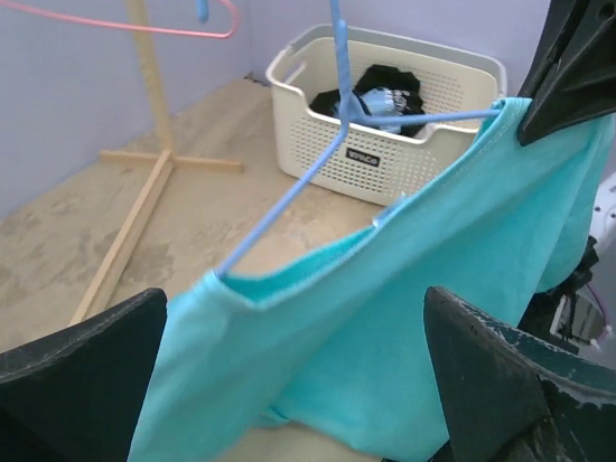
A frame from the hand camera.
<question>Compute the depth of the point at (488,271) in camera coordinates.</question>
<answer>34.7 cm or so.</answer>
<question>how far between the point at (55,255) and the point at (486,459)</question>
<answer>About 72.8 cm, straight-line.</answer>
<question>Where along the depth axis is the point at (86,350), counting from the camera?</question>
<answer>It's 9.8 cm away.</answer>
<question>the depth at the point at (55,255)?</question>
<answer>68.1 cm from the camera.</answer>
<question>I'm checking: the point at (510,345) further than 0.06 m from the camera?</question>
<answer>yes</answer>
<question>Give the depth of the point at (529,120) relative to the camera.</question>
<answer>It's roughly 25.0 cm from the lens.</answer>
